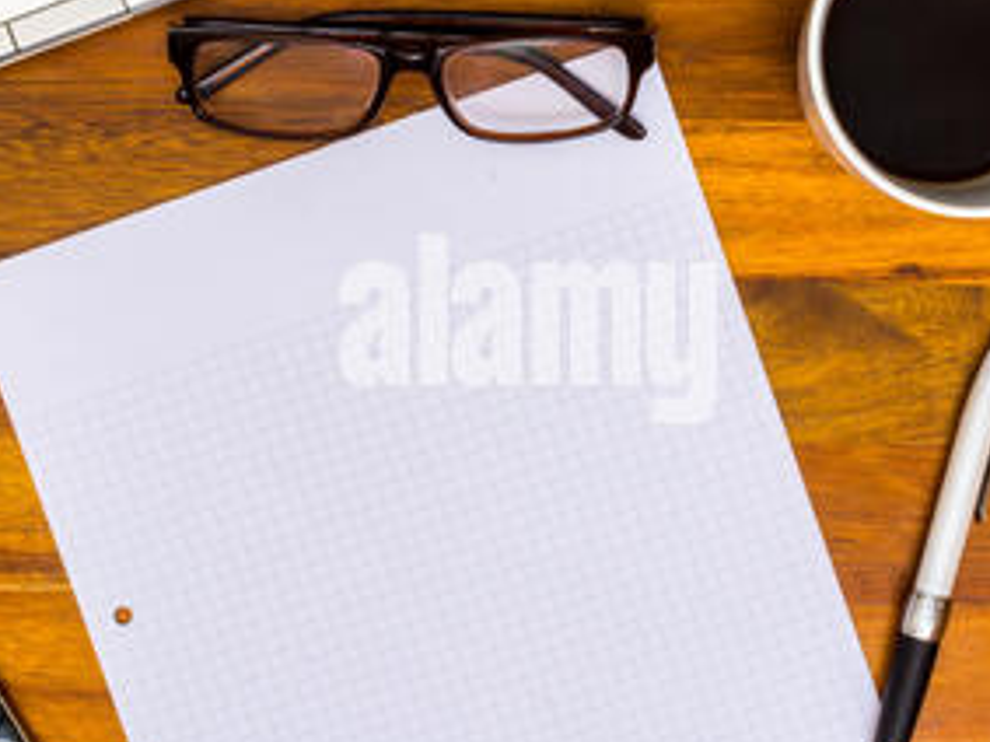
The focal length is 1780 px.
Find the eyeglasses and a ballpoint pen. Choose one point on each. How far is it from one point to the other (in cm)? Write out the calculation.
Eyeglasses: at (428, 43), depth ≈ 49.7 cm
Ballpoint pen: at (946, 551), depth ≈ 50.7 cm
Difference across the image ≈ 20.5 cm
Depth difference = 50.7 − 49.7 = 1.0 cm
Distance = √(difference across the image² + depth difference²) = √(20.5² + 1.0²) = 20.5 cm
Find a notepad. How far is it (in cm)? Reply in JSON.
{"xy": [442, 516], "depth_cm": 51.8}
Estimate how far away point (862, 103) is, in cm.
47.4
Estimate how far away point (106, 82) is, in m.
0.508
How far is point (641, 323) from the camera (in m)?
0.514
